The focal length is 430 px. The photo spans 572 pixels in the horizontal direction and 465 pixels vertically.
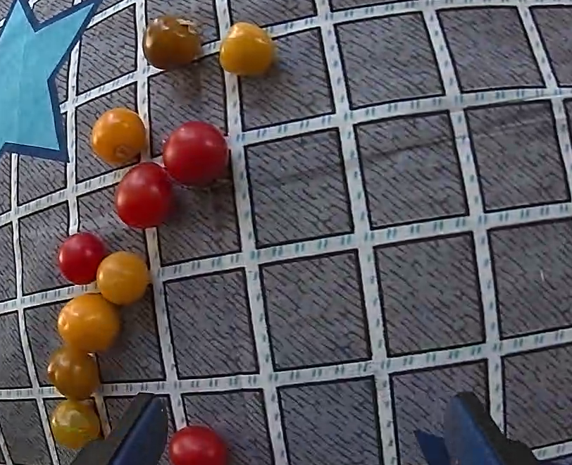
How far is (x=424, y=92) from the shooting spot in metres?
0.14

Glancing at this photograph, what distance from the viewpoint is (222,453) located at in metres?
0.14

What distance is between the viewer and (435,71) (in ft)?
0.47

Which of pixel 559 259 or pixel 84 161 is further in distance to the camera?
pixel 84 161

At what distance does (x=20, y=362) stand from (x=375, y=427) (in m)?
0.17

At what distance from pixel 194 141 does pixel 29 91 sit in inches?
4.74

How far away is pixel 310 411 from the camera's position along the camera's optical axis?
5.67 inches

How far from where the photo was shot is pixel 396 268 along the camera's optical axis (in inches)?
5.57

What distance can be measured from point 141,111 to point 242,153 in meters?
0.05

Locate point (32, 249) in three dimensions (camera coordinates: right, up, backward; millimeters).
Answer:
(-118, -5, -178)

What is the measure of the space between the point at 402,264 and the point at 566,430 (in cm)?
8.9

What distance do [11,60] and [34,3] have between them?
3.8 centimetres

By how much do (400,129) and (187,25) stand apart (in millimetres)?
90

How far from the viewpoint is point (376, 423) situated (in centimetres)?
13.9

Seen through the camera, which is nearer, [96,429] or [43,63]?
[96,429]

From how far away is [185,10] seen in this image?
168 mm

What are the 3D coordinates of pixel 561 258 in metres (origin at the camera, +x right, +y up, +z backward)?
(0.095, -0.007, -0.129)

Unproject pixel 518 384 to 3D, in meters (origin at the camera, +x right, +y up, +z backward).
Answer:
(0.081, -0.051, -0.128)

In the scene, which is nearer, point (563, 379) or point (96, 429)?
point (563, 379)

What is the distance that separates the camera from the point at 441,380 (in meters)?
0.13

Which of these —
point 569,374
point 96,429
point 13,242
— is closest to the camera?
point 569,374

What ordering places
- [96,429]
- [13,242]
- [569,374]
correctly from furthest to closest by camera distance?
[13,242]
[96,429]
[569,374]

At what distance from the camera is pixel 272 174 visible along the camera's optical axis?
15.3 cm
